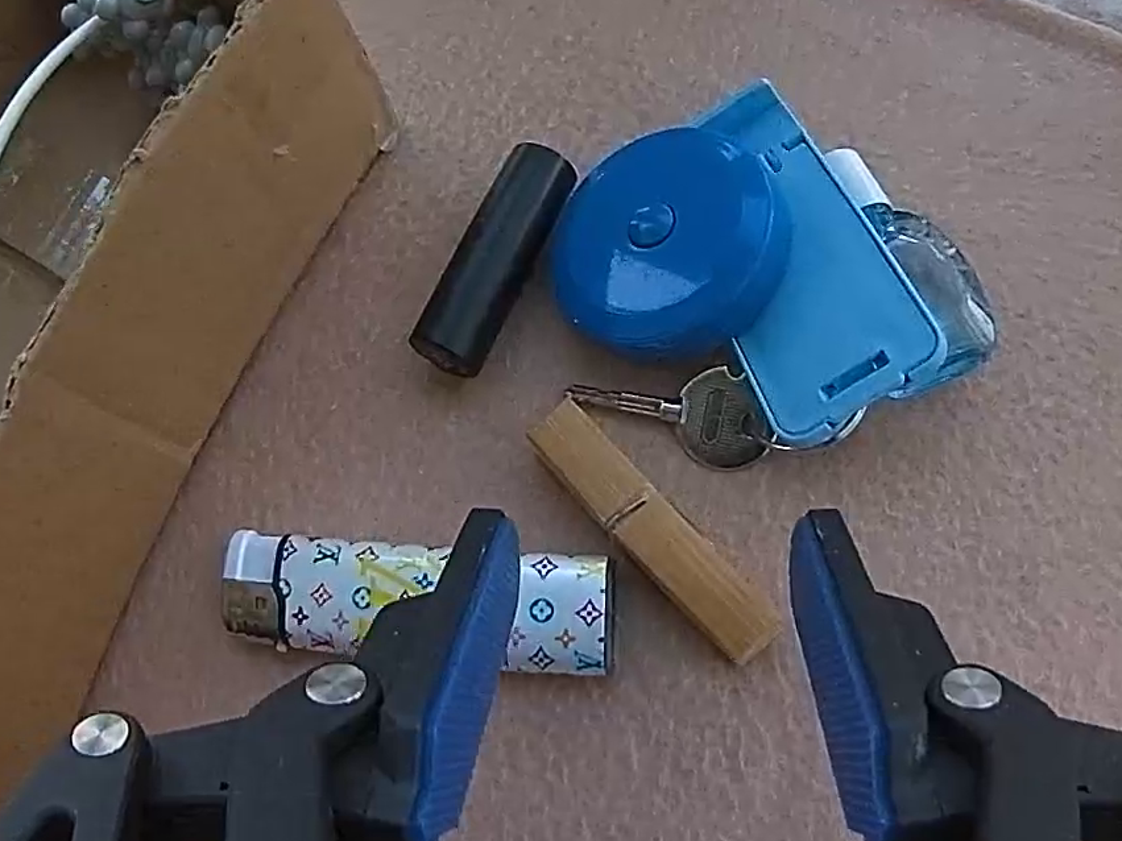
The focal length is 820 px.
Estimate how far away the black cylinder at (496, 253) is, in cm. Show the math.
Actual size ≈ 5.4 cm
Endpoints: (438, 366), (551, 150)
Apparent size = √((551 - 438)² + (366 - 150)²) = 244 px
Depth = focal length · actual size / apparent size = 820 · 5.4 / 244 = 18.1 cm
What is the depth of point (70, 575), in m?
0.129
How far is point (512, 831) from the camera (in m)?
0.132
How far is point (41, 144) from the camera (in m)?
0.210
